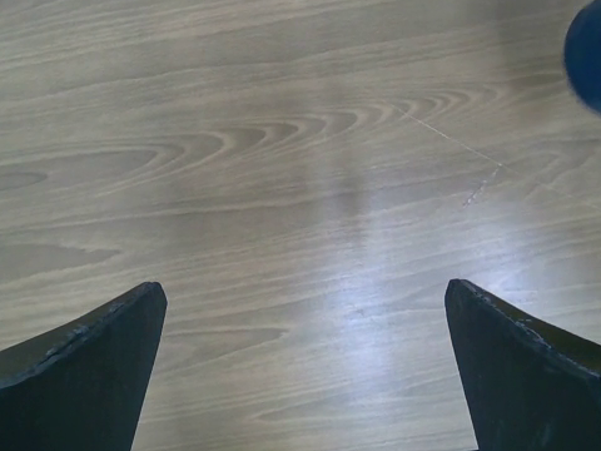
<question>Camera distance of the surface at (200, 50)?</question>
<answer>40.1 centimetres</answer>
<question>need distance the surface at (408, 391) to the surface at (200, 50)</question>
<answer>33.4 centimetres</answer>
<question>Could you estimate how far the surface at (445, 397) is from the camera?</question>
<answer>41.3 centimetres</answer>
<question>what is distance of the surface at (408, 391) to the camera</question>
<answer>41.4 centimetres</answer>
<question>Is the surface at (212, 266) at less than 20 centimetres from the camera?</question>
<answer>no</answer>
